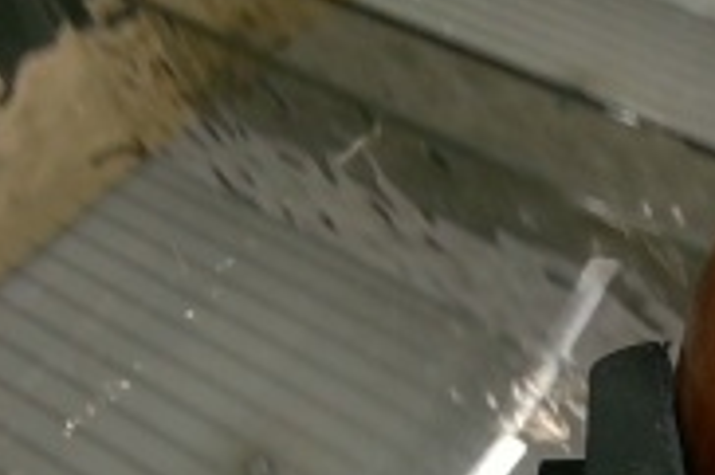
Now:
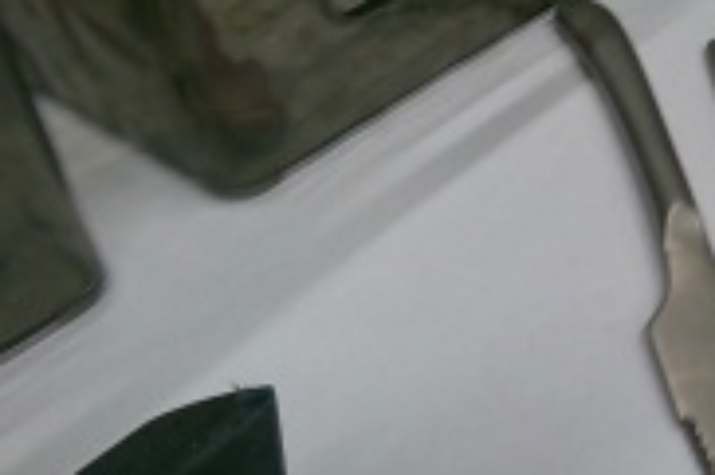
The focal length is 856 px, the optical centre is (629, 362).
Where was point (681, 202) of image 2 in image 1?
out of view
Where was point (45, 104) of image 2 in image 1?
out of view
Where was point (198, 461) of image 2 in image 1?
on the gripper
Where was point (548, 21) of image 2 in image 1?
out of view
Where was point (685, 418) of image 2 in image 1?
out of view
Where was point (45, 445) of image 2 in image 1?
out of view
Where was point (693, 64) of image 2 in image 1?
out of view
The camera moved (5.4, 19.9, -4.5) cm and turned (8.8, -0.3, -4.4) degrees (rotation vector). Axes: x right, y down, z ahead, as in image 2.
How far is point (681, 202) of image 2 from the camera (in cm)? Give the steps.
Match in image 1: out of view, so can't triangulate
Estimated depth ≈ 21.5 cm
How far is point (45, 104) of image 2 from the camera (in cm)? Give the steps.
Match in image 1: out of view, so can't triangulate
Estimated depth ≈ 21.6 cm
